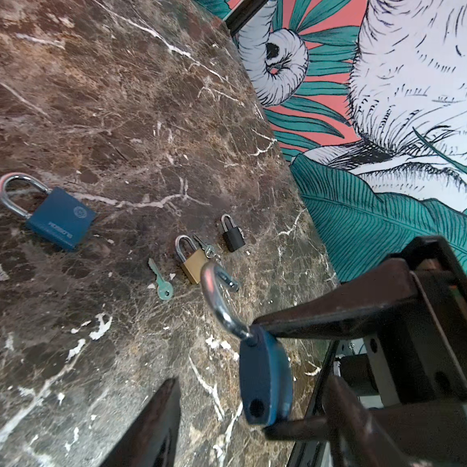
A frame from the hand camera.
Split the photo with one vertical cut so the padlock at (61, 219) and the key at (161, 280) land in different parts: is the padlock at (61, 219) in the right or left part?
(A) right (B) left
(B) left

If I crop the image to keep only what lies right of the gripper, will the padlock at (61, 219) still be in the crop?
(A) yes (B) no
(B) no

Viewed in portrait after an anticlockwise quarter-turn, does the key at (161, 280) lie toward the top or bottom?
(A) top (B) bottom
(B) bottom

